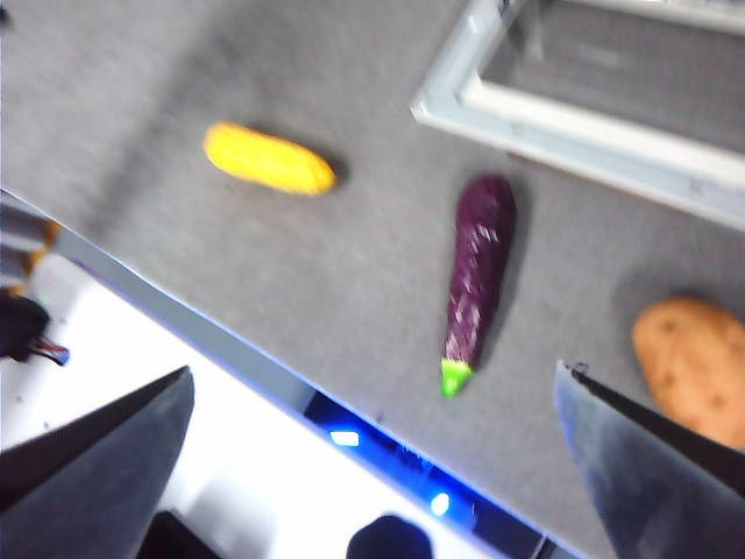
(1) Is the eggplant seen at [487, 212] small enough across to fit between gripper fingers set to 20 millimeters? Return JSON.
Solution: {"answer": false}
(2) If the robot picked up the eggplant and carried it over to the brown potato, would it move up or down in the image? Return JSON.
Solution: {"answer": "down"}
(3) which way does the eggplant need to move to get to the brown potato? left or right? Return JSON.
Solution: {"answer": "right"}
